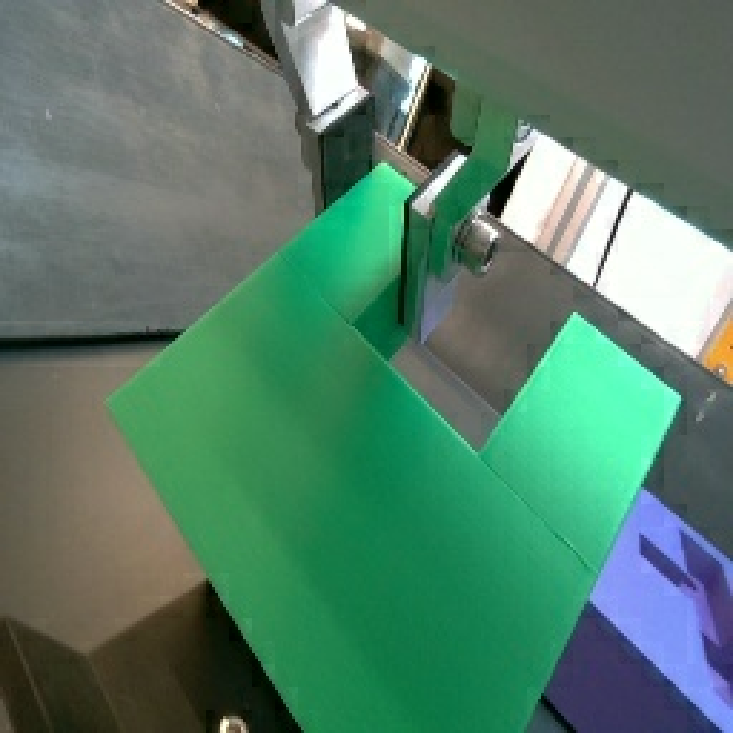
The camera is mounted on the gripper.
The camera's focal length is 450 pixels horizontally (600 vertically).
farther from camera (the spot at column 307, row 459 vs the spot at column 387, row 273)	The spot at column 387, row 273.
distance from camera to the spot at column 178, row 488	0.097 meters.
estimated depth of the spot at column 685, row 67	0.054 meters.
